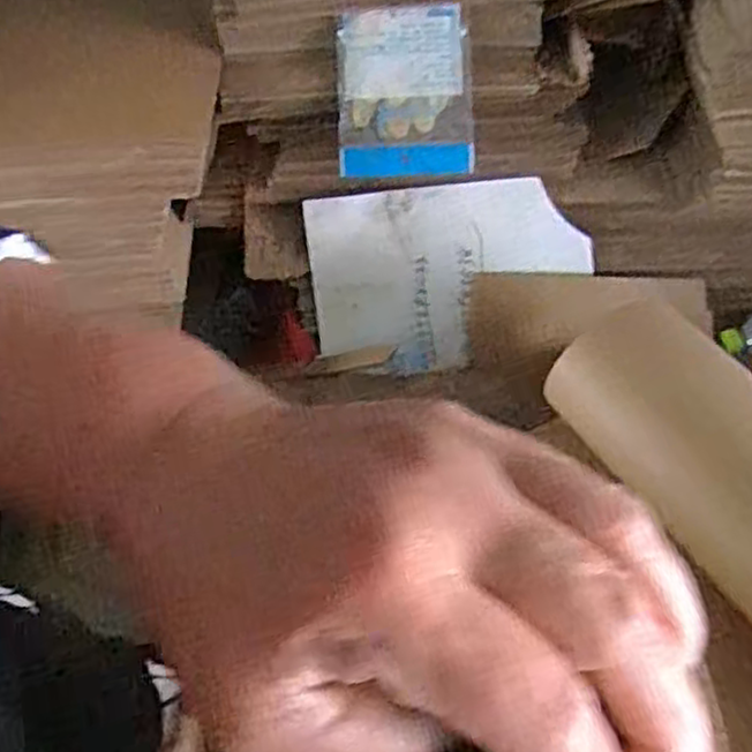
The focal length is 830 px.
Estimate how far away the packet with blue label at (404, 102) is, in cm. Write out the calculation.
Edge pixels: (404, 5), (404, 179)
Physical size ≈ 18.5 cm
Size in the image = 179 - 5 = 174 px
Distance = focal length × physical size / size in the image = 830 × 18.5 / 174 = 88.2 cm
